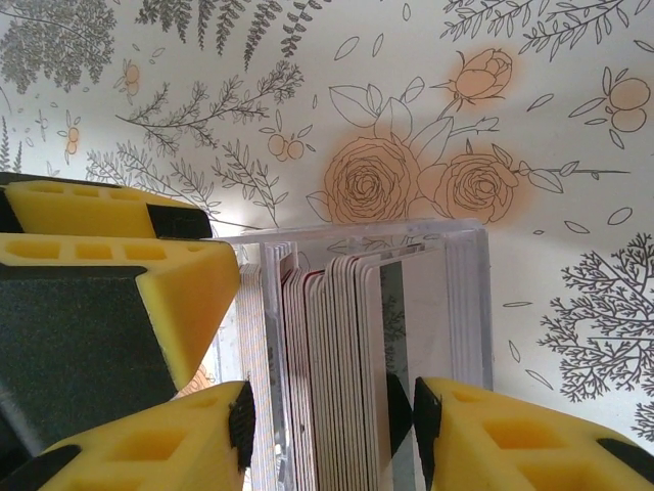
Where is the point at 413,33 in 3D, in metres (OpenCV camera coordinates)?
(0.032, -0.080, 0.150)

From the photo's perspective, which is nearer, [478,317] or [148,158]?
[478,317]

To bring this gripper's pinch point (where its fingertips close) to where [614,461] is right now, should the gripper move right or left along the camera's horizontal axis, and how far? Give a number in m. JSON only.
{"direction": "right", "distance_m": 0.040}

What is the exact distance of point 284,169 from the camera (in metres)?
0.179

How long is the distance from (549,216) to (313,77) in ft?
0.355

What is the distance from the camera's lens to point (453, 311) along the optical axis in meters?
0.133

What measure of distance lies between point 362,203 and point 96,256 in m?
0.098

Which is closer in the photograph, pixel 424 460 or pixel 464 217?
pixel 424 460

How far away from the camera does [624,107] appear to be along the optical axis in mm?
123

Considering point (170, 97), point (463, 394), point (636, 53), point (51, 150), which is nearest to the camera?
point (463, 394)

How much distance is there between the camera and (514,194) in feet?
0.454

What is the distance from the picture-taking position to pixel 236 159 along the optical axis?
0.624ft

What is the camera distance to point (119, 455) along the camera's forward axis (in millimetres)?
63

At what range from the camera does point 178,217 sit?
0.474 feet

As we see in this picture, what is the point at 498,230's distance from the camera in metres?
0.141

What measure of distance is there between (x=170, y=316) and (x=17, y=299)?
0.030m

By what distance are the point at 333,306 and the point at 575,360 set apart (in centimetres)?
9.3

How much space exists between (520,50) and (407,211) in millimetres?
67

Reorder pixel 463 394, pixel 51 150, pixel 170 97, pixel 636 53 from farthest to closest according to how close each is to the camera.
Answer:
pixel 51 150 → pixel 170 97 → pixel 636 53 → pixel 463 394

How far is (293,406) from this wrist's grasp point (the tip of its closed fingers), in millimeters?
18

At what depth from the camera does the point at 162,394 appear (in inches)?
4.01

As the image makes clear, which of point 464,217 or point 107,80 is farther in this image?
point 107,80

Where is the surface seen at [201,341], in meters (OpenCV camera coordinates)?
(-0.035, 0.026, 0.110)

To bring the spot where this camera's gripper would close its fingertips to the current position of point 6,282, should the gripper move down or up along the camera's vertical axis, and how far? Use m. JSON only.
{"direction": "up", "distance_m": 0.028}

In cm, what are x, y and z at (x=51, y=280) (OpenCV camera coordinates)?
(-5.6, 0.7, 8.0)

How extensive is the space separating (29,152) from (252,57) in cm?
18.9

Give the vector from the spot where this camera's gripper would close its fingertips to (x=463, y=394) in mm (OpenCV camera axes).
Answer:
(26, -6, -13)
